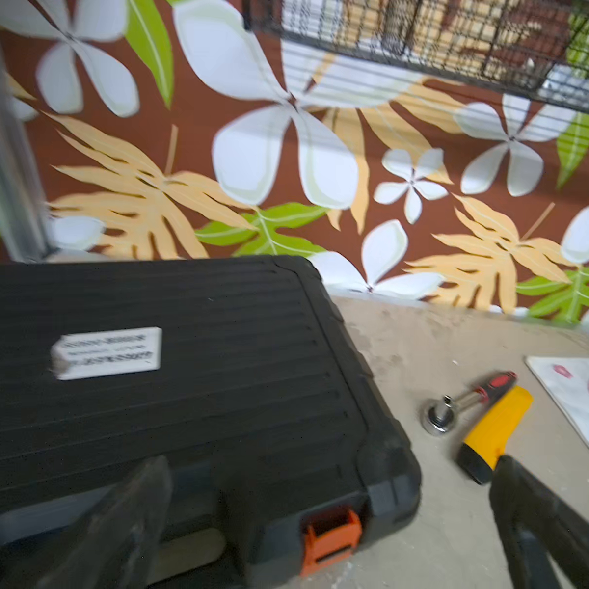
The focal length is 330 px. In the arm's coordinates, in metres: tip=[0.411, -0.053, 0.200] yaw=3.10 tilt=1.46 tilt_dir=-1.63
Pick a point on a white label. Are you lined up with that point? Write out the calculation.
White label: at (106, 353)
Where the gripper would land if lowered straight down: below the image
Offset right in the image ≈ -0.145 m
Offset up in the image ≈ 0.121 m
Image right, in the arm's axes = (cos(yaw), sin(yaw)) = (cos(3.10), sin(3.10)) = (-0.999, 0.042)
Image up, in the arm's axes = (-sin(yaw), cos(yaw)) = (-0.042, -0.999)
Move = offset right × image right + offset up × image up = -0.145 × (-0.999, 0.042) + 0.121 × (-0.042, -0.999) = (0.140, -0.127) m
New position = tip + move = (0.411, -0.053) + (0.140, -0.127) = (0.551, -0.180) m
Distance to move = √(0.140² + (-0.127)²) = 0.189 m
Lined up (within 0.02 m)? 0.189 ≥ 0.02, so no
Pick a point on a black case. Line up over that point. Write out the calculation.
Black case: at (220, 315)
Where the gripper would land if lowered straight down: below the image
Offset right in the image ≈ -0.079 m
Offset up in the image ≈ 0.175 m
Image right, in the arm's axes = (cos(yaw), sin(yaw)) = (cos(3.10), sin(3.10)) = (-0.999, 0.042)
Image up, in the arm's axes = (-sin(yaw), cos(yaw)) = (-0.042, -0.999)
Move = offset right × image right + offset up × image up = -0.079 × (-0.999, 0.042) + 0.175 × (-0.042, -0.999) = (0.072, -0.178) m
New position = tip + move = (0.411, -0.053) + (0.072, -0.178) = (0.483, -0.231) m
Distance to move = √(0.072² + (-0.178)²) = 0.192 m
Lined up before moving (within 0.02 m)? 0.192 ≥ 0.02, so no
